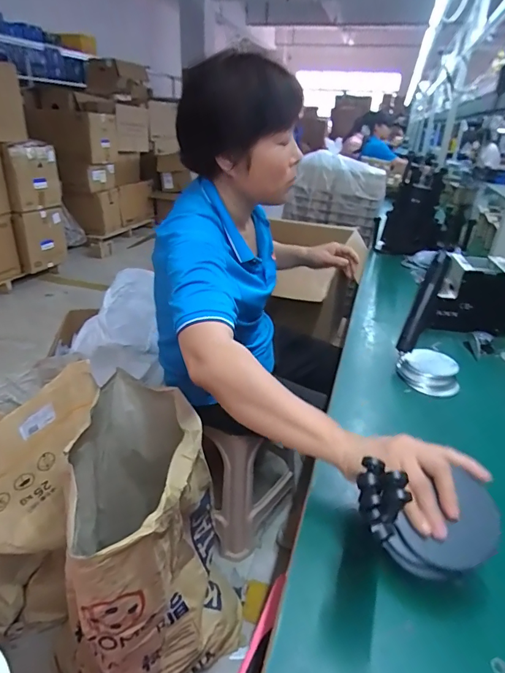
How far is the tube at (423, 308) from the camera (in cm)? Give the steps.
Opposite edges: (446, 251), (404, 354)
True span: about 20.7 cm
Span in pixels = sqrt((446 - 404)^2 + (354 - 251)^2) = 111 px
Focal length: about 410 px
Distance from the camera = focal length * true span / span in pixels = 410 * 20.7 / 111 = 76.5 cm
